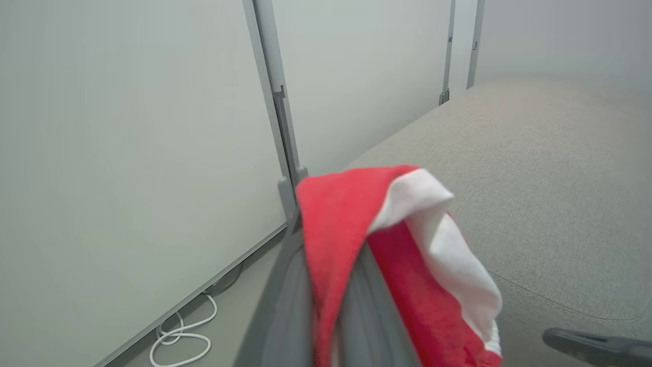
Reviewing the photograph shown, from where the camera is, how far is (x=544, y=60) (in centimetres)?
111.2

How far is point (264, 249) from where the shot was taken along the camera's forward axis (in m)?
0.93

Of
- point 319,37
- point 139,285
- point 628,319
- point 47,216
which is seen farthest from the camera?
point 319,37

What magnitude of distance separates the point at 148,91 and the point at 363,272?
594 mm

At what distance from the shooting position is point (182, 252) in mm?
666

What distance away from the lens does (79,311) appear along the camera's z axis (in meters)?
0.54

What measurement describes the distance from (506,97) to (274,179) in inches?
29.41

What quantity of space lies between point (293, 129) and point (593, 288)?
2.309 feet

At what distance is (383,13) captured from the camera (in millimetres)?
914

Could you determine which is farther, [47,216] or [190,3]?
[190,3]

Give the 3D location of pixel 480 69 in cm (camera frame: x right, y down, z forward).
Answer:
(78.4, -57.8, 132.3)

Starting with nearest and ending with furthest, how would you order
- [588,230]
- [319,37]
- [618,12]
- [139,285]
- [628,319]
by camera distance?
[628,319]
[588,230]
[139,285]
[319,37]
[618,12]

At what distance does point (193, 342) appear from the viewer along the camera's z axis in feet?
2.26

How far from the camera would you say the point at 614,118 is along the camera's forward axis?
631 mm

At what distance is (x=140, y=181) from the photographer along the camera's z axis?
548 mm

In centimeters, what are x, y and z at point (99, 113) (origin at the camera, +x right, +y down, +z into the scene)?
(-39.7, -12.2, 46.4)

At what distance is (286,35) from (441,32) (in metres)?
0.96

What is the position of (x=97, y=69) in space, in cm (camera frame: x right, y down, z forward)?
(-38.6, -19.3, 44.3)

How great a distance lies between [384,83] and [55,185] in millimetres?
1006

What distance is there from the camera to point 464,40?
129.7 centimetres

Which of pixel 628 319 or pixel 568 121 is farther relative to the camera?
pixel 568 121

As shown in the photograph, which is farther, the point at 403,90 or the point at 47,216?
the point at 403,90

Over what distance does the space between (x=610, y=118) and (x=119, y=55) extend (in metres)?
1.09
